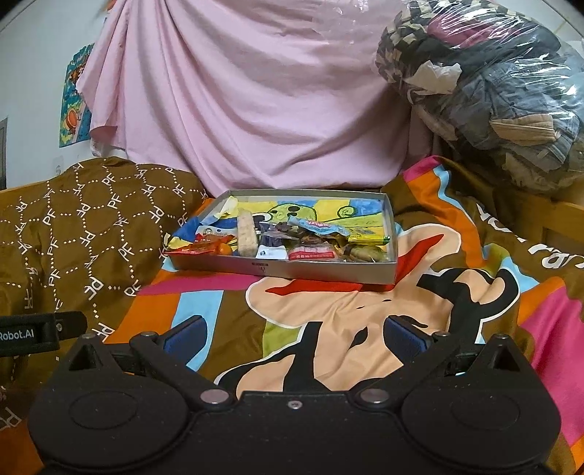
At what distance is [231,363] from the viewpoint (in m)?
0.275

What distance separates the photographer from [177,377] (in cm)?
6.2

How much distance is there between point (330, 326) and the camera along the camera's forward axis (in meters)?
0.322

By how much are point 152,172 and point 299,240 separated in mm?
372

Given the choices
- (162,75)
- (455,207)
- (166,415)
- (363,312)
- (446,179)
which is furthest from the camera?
(162,75)

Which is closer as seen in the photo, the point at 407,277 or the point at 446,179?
the point at 407,277

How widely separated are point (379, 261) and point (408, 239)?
90 millimetres

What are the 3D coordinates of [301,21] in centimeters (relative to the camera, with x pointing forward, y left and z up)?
(53.0, -1.5, 60.9)

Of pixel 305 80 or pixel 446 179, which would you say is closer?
pixel 446 179

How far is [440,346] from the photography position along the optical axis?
78 millimetres

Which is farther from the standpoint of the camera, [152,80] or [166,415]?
[152,80]

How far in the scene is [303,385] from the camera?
9.14 inches

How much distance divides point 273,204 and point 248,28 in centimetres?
50.2

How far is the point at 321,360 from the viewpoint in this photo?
0.269 m

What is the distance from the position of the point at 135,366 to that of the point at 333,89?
708 millimetres

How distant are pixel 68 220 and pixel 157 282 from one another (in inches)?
9.03

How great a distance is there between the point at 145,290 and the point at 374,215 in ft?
1.390

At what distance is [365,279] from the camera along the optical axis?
0.351m

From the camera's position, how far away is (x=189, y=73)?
56.5 centimetres

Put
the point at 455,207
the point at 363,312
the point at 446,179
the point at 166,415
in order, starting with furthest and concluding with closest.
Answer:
the point at 446,179 → the point at 455,207 → the point at 363,312 → the point at 166,415

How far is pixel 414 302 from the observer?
0.314m

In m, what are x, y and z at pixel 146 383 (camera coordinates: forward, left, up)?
(0.054, 0.037, -0.032)

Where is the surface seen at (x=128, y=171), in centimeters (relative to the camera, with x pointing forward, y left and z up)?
(50.7, 37.2, 18.0)
